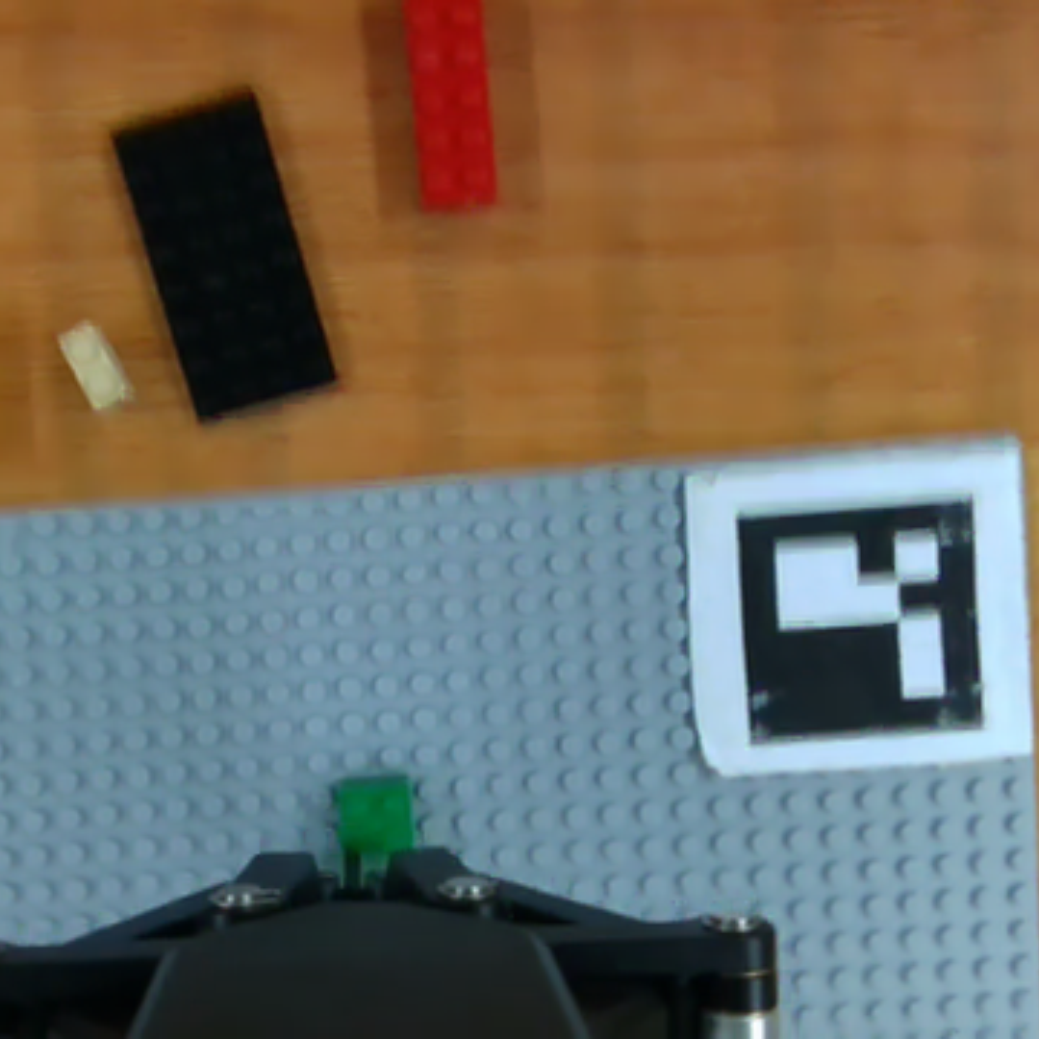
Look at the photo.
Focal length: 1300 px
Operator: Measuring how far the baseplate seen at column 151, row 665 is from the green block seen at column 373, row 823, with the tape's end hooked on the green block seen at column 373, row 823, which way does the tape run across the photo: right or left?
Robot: left
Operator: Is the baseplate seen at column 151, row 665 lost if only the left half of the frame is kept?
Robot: no
